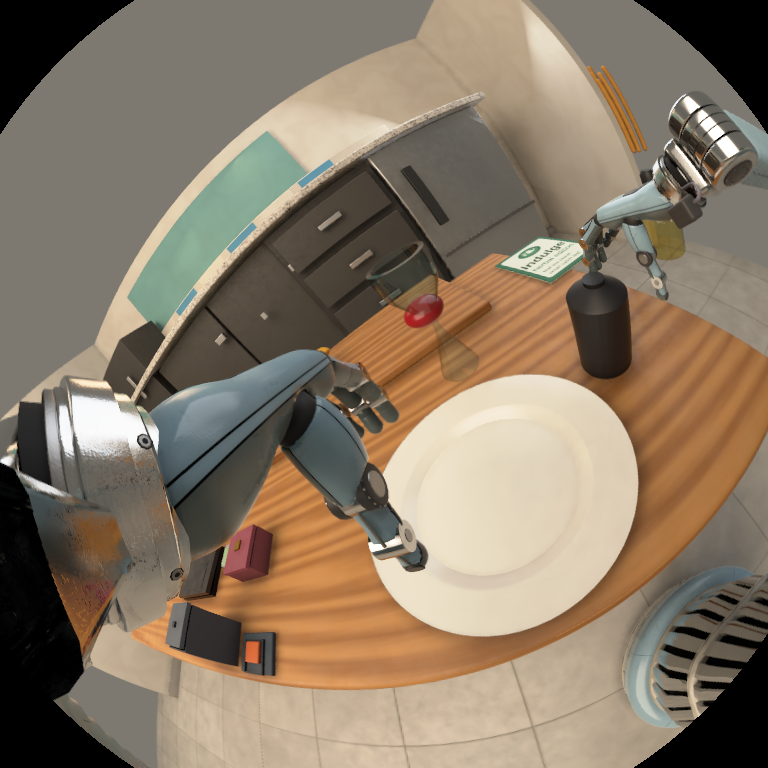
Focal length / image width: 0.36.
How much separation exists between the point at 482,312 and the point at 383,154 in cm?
162.6

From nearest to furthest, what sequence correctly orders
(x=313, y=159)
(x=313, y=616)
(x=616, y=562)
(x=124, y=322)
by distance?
1. (x=616, y=562)
2. (x=313, y=616)
3. (x=313, y=159)
4. (x=124, y=322)

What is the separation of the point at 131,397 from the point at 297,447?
10.242 ft

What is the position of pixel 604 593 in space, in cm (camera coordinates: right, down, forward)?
(23.8, 22.6, 16.6)

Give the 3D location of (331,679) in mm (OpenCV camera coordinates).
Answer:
(-81, 456, 243)

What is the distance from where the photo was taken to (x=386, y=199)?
5.259ft

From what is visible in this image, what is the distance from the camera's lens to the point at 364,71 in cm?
142.9

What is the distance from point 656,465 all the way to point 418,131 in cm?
224.9

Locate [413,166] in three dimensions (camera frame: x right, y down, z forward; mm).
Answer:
(210, -1547, 1531)

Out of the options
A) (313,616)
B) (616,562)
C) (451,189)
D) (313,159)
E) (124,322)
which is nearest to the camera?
(616,562)

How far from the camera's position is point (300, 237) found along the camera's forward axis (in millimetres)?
1658

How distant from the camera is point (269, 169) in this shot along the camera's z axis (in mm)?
1866

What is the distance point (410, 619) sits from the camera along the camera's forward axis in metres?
0.282

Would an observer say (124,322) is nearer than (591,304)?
No

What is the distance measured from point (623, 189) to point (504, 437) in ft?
7.922

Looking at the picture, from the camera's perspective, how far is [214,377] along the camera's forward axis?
7.034 ft

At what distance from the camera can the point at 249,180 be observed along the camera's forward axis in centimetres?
188.2

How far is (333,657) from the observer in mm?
277

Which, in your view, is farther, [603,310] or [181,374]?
[181,374]

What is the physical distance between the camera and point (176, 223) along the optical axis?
191.0 cm

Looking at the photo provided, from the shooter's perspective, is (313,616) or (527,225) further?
(527,225)

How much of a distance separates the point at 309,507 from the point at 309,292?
167.2cm

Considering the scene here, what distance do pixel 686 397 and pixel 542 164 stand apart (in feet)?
9.463
